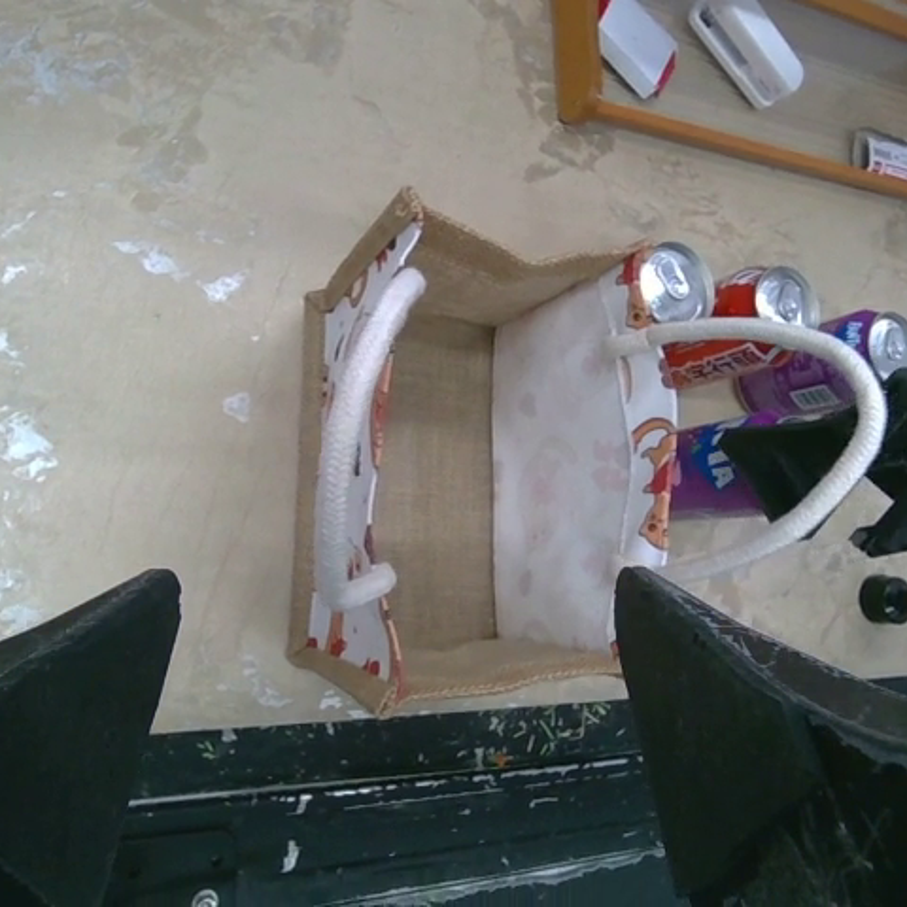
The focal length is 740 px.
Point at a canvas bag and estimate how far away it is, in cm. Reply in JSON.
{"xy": [505, 473], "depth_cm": 46.6}
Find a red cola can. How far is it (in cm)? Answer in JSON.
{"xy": [777, 293], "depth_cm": 45.0}
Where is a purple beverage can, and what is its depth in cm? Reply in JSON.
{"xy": [807, 386], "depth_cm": 52.0}
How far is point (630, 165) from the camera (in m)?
0.564
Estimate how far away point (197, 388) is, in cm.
41.4
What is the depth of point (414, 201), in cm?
30.4
